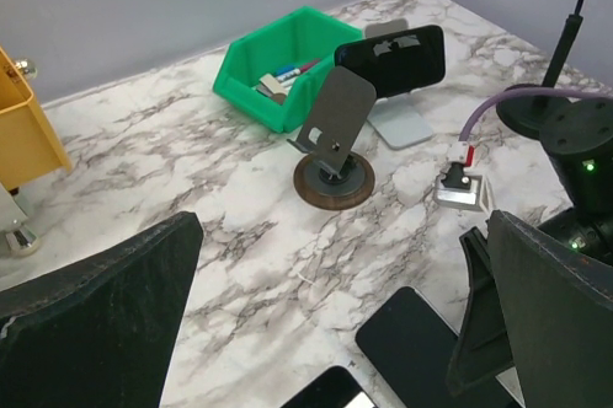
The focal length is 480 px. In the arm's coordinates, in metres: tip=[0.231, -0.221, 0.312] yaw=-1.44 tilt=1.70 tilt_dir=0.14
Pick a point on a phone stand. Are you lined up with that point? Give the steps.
Phone stand: at (344, 101)
Where the gripper would land if lowered straight down: below the image
Gap right in the image ≈ -0.003 m
Gap up in the image ≈ 0.307 m
Image right, in the arm's axes = (cos(yaw), sin(yaw)) = (cos(-1.44), sin(-1.44)) = (0.130, -0.991)
Image up, in the arm's axes = (-sin(yaw), cos(yaw)) = (0.991, 0.130)
Move = gap right × image right + gap up × image up = -0.003 × (0.130, -0.991) + 0.307 × (0.991, 0.130) = (0.304, 0.043) m
Goal = tip + move = (0.231, -0.221) + (0.304, 0.043) = (0.535, -0.178) m
Length of the move = √(0.304² + 0.043²) = 0.307 m
Lined up (within 0.02 m)? 0.307 ≥ 0.02, so no
